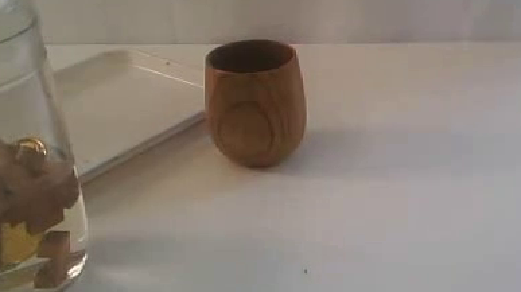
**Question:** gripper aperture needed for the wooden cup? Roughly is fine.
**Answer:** A grasp on the wooden cup requires a jaw opening of about 0.07 metres.

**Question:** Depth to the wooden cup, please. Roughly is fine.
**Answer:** Relative to the camera, the wooden cup sits at a depth of 0.47 metres.

